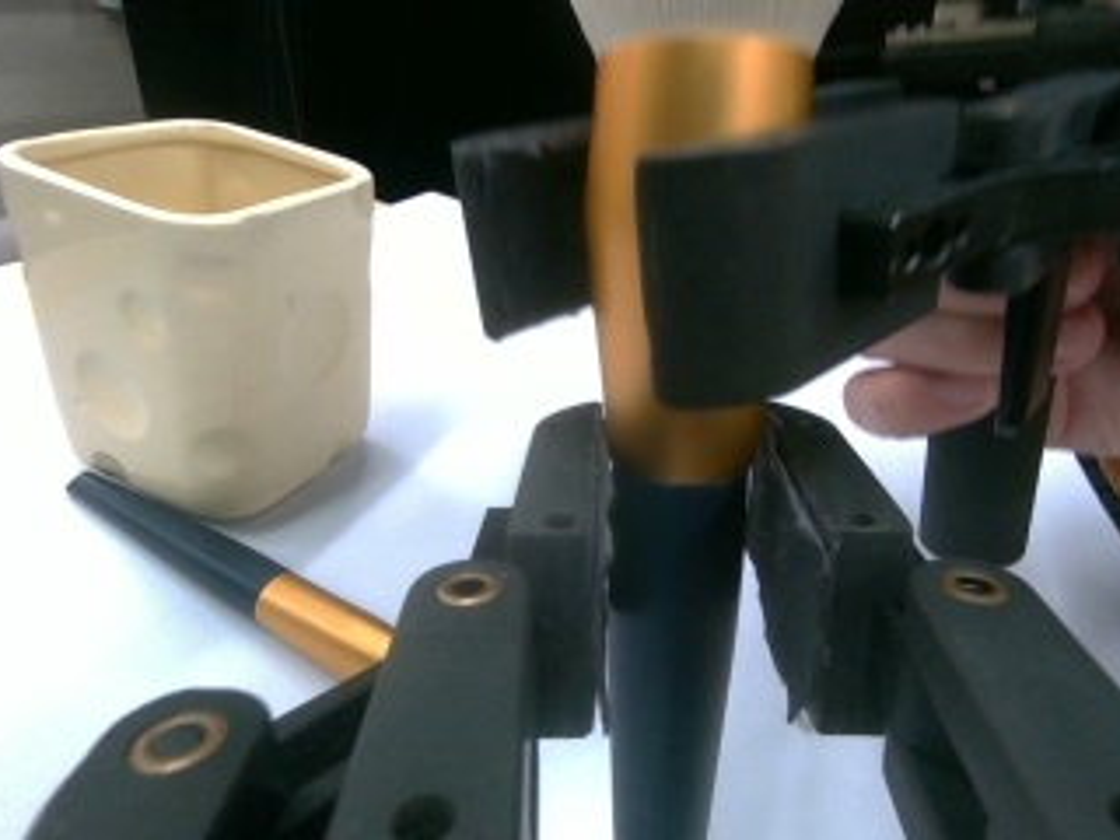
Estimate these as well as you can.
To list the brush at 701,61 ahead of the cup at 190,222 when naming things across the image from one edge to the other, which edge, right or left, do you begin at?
right

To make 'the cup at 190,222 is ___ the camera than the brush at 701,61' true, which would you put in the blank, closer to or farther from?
farther from

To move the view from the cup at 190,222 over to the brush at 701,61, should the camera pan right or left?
right

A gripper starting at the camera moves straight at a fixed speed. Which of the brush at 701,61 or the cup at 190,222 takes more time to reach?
the cup

